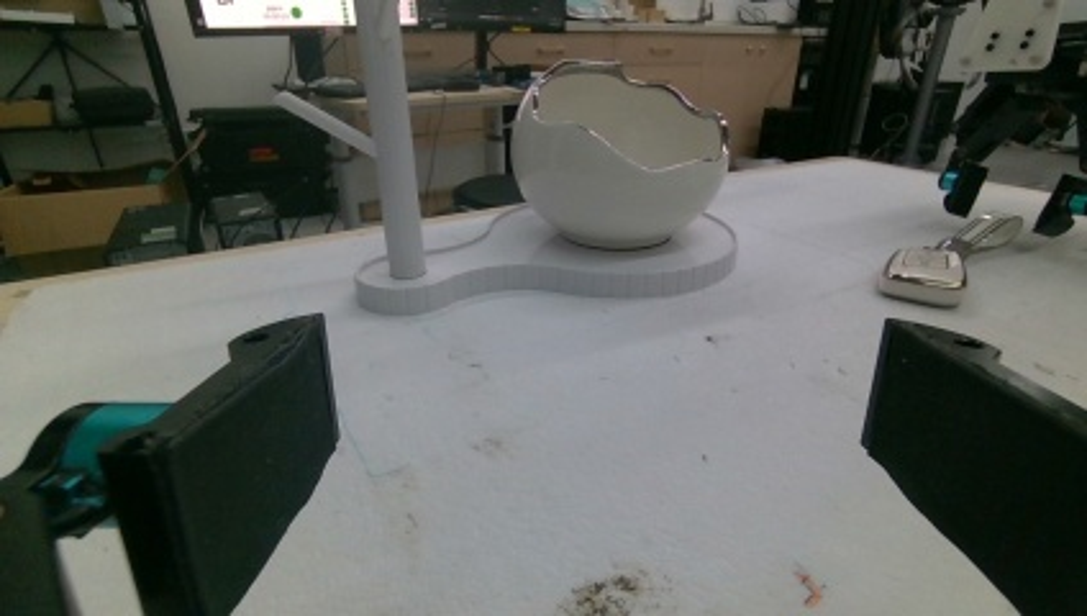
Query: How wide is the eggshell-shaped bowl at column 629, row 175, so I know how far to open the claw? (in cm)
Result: 12.2 cm.
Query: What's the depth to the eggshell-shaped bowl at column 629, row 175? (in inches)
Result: 11.8 in.
